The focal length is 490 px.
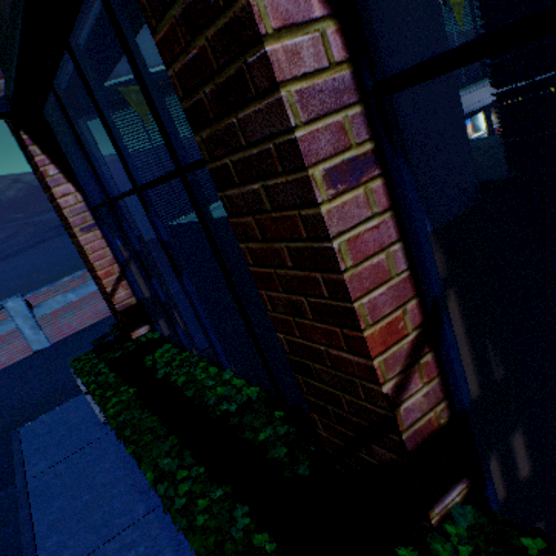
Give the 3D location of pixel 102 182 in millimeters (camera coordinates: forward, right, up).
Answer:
(5042, -1697, 893)

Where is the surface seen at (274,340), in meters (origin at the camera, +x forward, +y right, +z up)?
(4.32, -0.03, -0.57)

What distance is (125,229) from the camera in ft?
16.9

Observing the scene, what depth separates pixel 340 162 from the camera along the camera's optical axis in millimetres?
1567

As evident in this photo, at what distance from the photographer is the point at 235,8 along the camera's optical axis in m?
1.47

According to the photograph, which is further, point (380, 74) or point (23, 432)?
point (23, 432)

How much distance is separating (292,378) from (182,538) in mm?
1678

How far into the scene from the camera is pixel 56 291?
13.9 metres

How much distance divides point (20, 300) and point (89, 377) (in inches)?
358

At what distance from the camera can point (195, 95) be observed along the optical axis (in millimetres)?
1900

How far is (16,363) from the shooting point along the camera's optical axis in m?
13.3

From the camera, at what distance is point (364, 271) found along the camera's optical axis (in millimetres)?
1635

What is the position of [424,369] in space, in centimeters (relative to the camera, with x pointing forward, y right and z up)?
(180, 55, -35)

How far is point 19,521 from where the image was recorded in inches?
219

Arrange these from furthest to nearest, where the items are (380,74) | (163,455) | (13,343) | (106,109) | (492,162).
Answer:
(13,343), (106,109), (163,455), (492,162), (380,74)

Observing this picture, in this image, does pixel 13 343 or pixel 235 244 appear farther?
pixel 13 343

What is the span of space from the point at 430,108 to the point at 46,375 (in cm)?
1122

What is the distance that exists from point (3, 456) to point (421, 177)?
26.7ft

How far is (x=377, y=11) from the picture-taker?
161cm

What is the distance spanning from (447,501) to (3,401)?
35.3 ft

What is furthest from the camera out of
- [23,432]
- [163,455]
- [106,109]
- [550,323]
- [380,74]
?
[23,432]

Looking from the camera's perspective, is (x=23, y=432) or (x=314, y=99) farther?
(x=23, y=432)

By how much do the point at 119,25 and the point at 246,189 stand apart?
1.67m
